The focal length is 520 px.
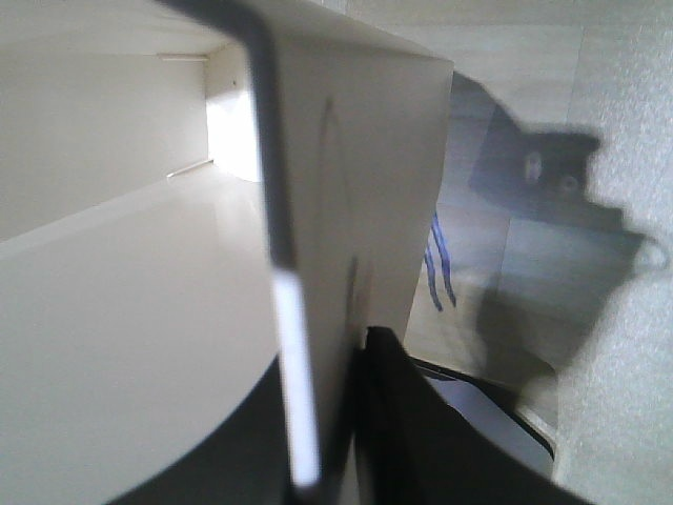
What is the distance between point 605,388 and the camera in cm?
74.6

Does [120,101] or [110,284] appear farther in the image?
[120,101]

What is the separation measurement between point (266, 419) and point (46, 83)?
39.4cm

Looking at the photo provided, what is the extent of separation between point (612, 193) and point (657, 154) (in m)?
0.069

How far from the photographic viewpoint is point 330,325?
0.109m

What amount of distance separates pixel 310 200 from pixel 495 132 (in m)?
0.705

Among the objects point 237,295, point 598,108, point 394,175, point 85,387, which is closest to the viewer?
point 394,175

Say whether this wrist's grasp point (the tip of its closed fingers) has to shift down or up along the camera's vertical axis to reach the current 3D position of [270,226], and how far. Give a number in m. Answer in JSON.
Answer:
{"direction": "up", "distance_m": 0.032}

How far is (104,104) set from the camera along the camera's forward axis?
444 millimetres

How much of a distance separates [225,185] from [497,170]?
392mm

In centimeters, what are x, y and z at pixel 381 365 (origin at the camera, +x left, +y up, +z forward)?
(-0.8, -2.4, 9.7)

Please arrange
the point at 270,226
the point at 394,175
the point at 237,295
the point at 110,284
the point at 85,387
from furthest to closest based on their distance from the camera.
1. the point at 237,295
2. the point at 110,284
3. the point at 85,387
4. the point at 394,175
5. the point at 270,226

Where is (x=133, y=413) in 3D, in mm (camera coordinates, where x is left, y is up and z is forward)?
(99, -85, 252)

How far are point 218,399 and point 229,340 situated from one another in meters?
0.072

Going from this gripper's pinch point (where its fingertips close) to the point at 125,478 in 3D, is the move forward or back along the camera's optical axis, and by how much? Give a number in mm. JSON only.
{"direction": "forward", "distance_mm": 88}

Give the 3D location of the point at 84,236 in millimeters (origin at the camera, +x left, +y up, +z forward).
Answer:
(198, 1, 407)

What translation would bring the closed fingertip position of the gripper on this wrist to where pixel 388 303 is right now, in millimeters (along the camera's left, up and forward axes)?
(-19, 4, 83)

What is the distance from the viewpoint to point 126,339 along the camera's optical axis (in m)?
0.297

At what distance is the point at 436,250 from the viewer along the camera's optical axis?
82.6 cm

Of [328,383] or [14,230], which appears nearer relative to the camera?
[328,383]

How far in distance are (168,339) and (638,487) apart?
752 millimetres

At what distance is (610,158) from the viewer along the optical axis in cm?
68.5

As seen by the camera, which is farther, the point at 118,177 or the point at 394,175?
the point at 118,177

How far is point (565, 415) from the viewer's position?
31.07 inches

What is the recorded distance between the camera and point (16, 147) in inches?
15.16

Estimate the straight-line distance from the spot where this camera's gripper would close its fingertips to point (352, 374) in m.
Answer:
0.008

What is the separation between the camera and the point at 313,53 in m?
0.100
